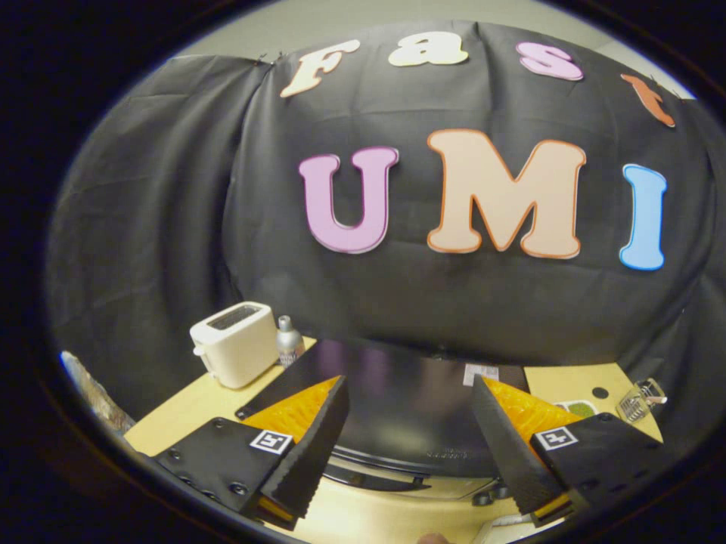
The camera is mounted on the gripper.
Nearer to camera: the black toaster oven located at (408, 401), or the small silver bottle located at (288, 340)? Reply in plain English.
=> Pretty sure it's the black toaster oven.
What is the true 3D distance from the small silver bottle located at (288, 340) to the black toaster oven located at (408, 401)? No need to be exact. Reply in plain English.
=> ~29 cm
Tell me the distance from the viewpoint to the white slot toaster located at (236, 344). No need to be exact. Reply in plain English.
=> Roughly 46 cm from the viewpoint.
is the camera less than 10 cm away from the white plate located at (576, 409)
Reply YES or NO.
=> NO
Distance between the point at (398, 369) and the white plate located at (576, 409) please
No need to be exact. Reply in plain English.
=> Somewhere around 41 cm.
